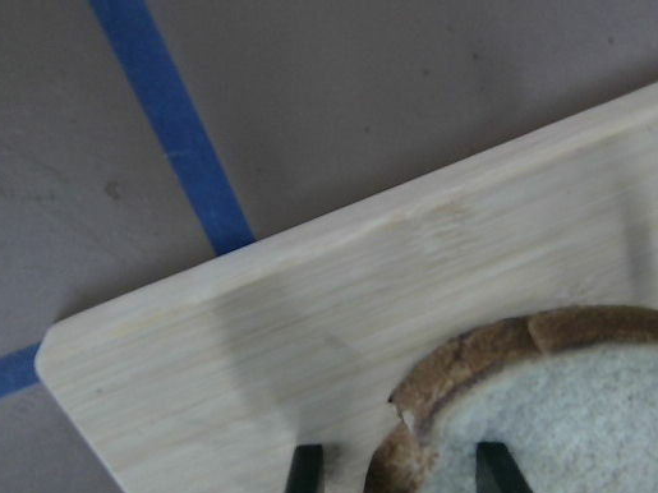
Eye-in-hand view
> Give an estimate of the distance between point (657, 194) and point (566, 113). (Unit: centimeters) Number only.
2.9
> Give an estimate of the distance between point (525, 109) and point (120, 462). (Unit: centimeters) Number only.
12.7
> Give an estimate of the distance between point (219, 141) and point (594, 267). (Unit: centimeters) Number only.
9.4
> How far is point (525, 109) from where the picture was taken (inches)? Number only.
5.5
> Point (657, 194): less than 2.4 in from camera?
No
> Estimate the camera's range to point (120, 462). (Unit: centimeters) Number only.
14.1
